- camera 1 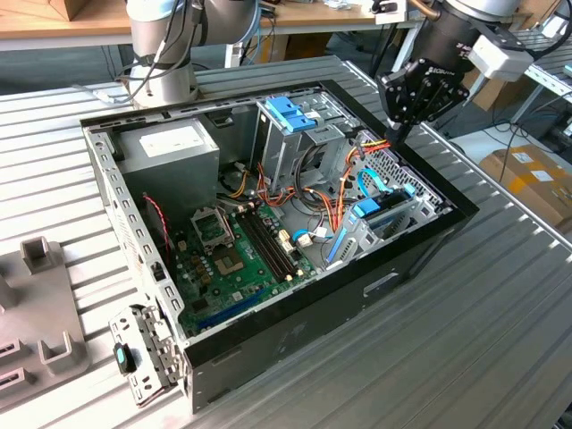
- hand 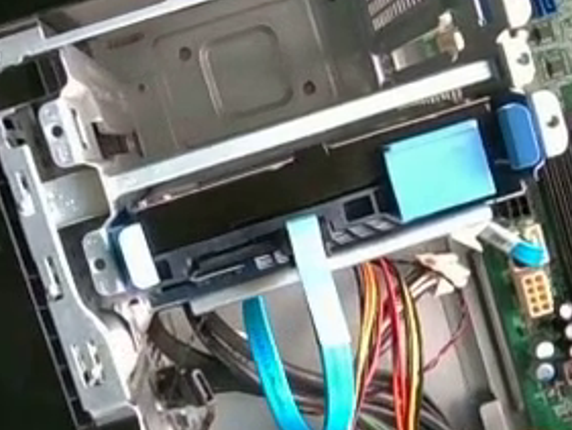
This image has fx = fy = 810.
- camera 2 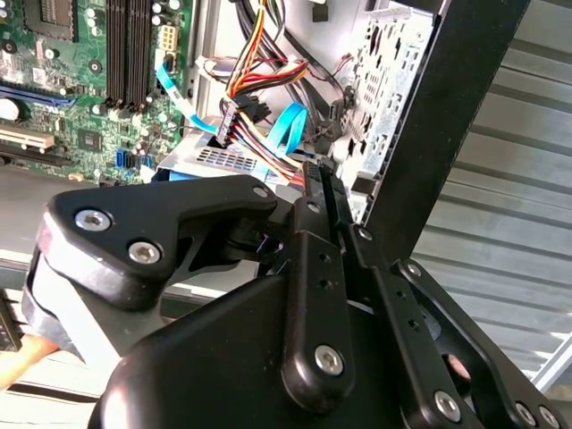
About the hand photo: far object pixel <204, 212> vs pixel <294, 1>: Pixel <294, 1>
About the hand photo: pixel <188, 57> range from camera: 36 cm
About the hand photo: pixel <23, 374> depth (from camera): 19 cm
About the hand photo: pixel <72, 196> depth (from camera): 21 cm
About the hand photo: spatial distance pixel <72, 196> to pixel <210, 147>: 4 cm
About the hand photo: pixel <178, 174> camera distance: 21 cm
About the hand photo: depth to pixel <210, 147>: 21 cm
